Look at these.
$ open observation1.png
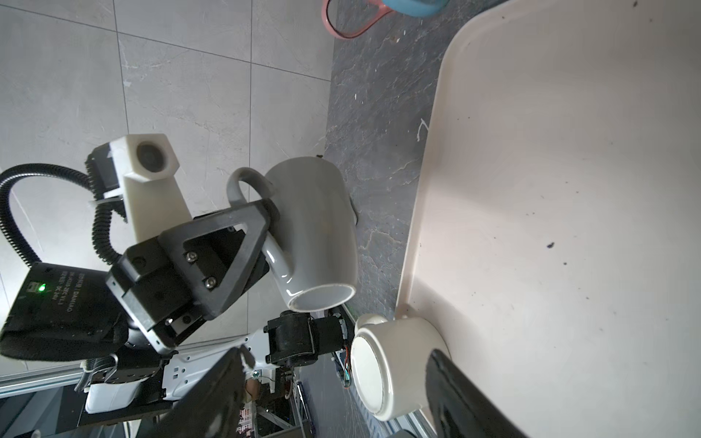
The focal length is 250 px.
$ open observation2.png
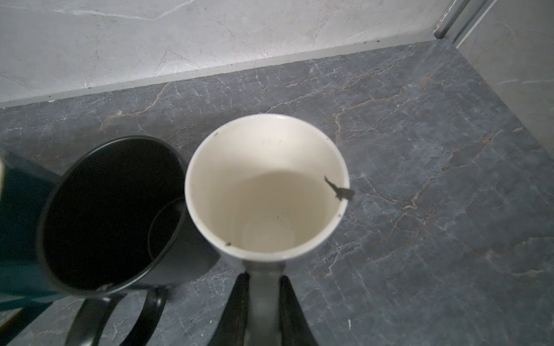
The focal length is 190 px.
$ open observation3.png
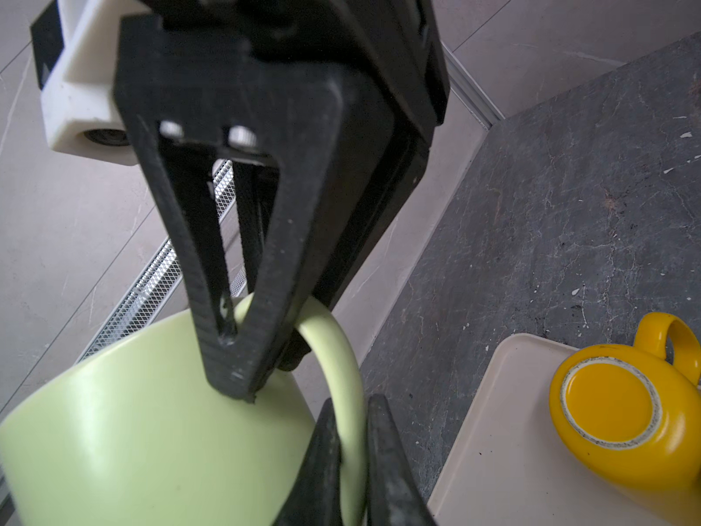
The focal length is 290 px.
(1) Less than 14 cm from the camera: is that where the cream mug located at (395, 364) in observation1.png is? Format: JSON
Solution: {"answer": false}
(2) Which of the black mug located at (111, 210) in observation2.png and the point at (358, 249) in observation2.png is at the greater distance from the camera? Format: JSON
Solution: {"answer": "point at (358, 249) in observation2.png"}
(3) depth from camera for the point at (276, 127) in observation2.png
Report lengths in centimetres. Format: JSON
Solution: {"answer_cm": 11.4}
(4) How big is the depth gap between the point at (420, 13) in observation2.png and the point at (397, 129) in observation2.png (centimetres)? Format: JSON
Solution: {"answer_cm": 6.8}
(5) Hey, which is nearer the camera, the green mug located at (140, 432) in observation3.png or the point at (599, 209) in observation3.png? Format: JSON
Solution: {"answer": "green mug located at (140, 432) in observation3.png"}
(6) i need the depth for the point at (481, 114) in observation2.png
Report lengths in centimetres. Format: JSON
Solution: {"answer_cm": 23.5}
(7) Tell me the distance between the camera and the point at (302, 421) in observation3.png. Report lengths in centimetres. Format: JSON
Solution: {"answer_cm": 9.7}
